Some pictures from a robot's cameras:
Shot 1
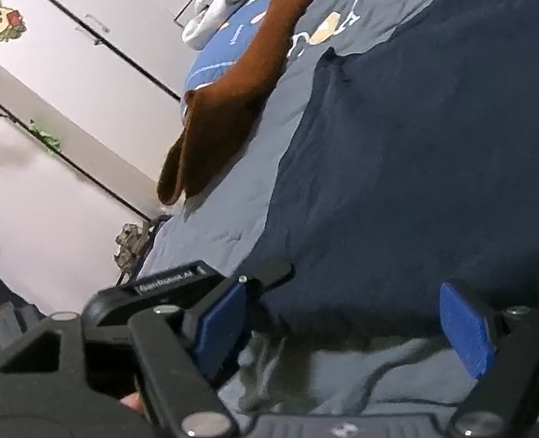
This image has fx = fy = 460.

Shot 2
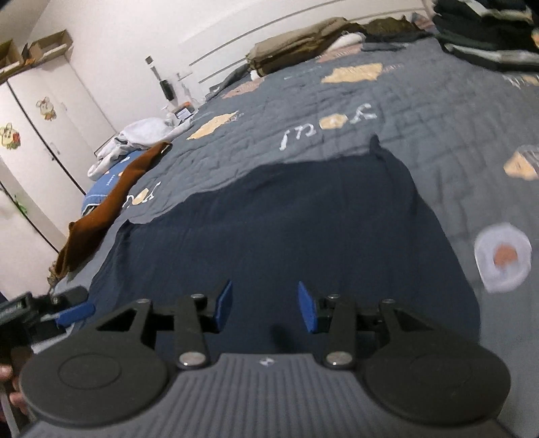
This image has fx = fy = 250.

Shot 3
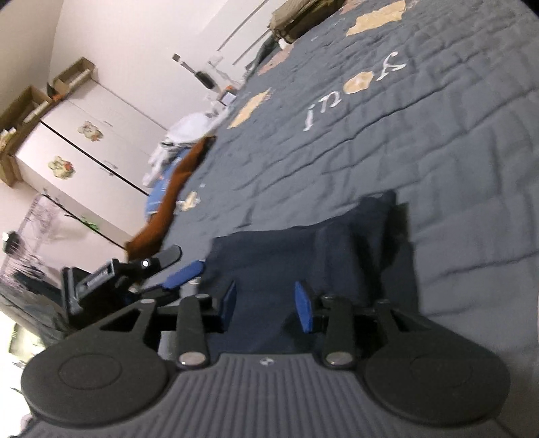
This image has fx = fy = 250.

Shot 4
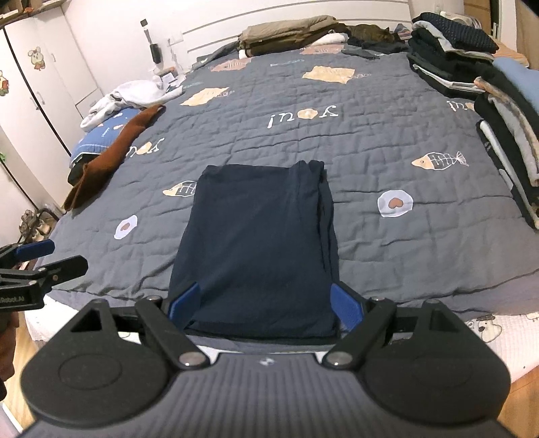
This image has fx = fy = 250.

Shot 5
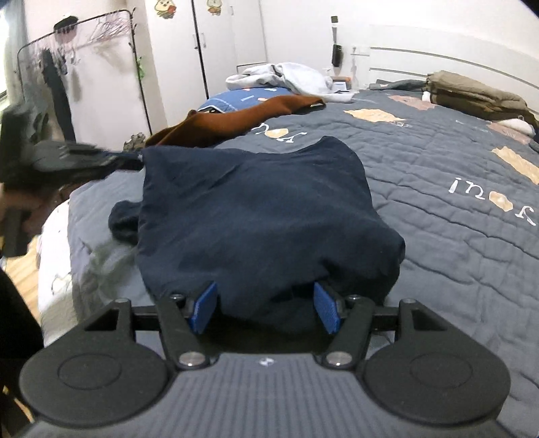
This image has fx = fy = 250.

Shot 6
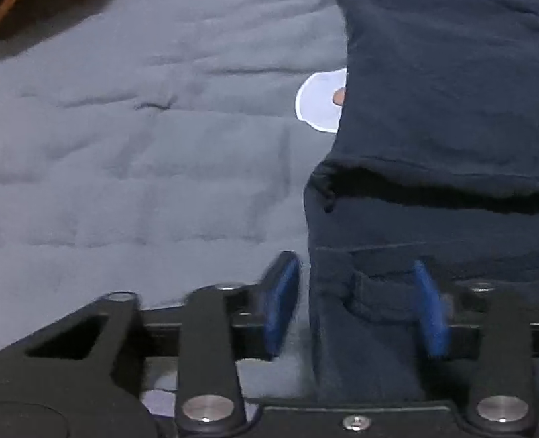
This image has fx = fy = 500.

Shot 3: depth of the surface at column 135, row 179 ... 196.3 cm
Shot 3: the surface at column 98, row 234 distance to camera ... 198.4 cm
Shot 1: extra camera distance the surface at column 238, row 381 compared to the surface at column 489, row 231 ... 14.1 cm
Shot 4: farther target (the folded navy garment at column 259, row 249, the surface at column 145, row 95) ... The surface at column 145, row 95
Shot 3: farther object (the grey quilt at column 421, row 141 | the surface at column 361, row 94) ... The surface at column 361, row 94
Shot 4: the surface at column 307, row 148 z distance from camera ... 53.8 cm
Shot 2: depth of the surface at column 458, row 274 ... 14.5 cm
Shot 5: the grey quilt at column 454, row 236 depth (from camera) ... 25.4 cm
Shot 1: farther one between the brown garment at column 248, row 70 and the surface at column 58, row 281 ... The surface at column 58, row 281
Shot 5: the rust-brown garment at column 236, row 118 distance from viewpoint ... 63.4 cm
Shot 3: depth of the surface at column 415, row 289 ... 13.3 cm
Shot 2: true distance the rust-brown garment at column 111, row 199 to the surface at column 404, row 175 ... 75.0 cm
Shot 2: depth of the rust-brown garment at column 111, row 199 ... 66.0 cm
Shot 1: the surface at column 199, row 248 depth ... 53.9 cm
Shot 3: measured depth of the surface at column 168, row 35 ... 141.9 cm
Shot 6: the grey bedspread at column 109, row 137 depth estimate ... 27.7 cm
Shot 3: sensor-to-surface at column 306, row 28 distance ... 94.1 cm
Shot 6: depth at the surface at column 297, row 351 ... 19.2 cm
